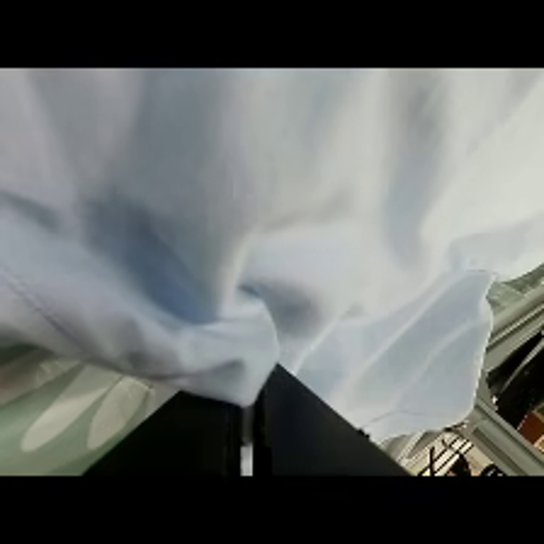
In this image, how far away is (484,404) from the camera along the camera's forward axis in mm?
400
